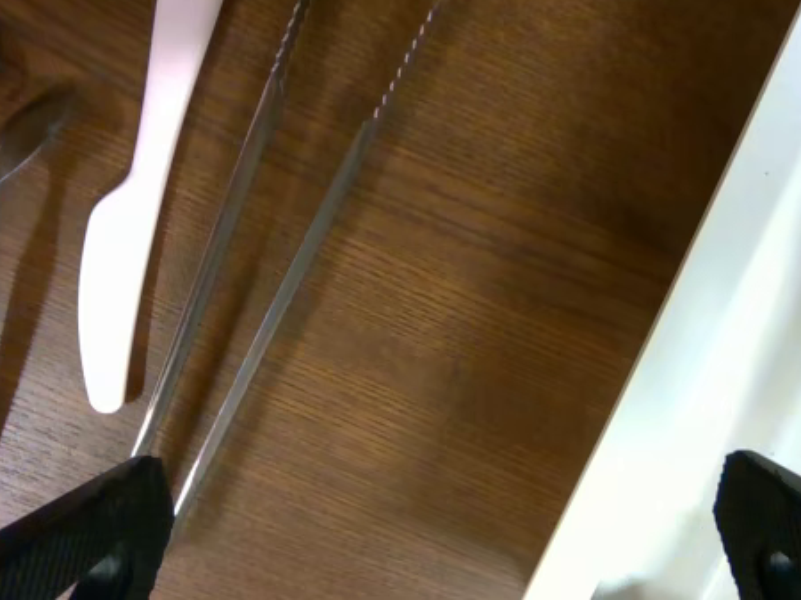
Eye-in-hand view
The camera is separated from the white plastic knife by 7.5 in.
Measured left/right from the fingertips, the white plastic knife sits 3.3 in to the left.
In the gripper's frame, the white plastic knife sits relative to its pointing line, up or down, at 2.8 in up.
